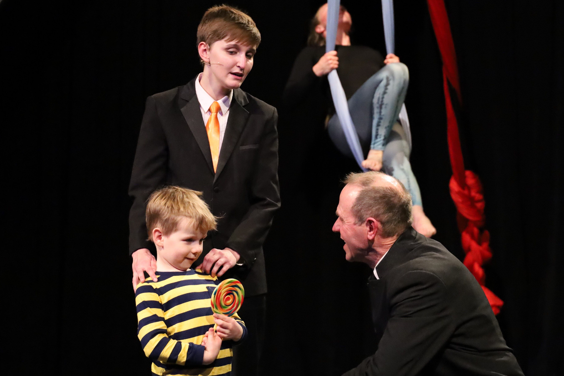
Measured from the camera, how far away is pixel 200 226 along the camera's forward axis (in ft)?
12.7

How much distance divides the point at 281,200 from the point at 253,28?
3.46 meters

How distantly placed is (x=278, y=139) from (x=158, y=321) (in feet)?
12.0

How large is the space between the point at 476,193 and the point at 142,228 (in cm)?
326

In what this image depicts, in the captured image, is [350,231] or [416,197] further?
[416,197]

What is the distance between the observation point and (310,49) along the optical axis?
7.17 m

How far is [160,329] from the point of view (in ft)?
12.1

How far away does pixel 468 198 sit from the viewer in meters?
7.10

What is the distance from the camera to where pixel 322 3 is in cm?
787

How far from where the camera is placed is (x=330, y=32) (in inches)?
259

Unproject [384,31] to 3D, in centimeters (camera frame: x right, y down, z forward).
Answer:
(57, -88, 751)

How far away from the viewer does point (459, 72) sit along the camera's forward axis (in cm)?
759

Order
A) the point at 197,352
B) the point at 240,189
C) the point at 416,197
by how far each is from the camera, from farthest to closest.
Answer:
the point at 416,197 → the point at 240,189 → the point at 197,352

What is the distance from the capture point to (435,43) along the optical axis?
759cm

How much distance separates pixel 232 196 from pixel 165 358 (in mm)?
850

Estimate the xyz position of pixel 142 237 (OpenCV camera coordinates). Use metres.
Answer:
(-0.44, 0.16, 4.22)

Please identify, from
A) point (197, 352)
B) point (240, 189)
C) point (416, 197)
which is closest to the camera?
point (197, 352)

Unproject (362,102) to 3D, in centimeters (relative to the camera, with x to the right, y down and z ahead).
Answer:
(41, -43, 676)

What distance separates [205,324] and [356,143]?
2887 millimetres

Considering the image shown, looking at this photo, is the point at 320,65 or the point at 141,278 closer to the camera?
the point at 141,278

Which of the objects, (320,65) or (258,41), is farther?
(320,65)

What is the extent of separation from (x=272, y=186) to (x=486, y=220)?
3235 mm

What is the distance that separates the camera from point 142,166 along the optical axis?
14.3ft
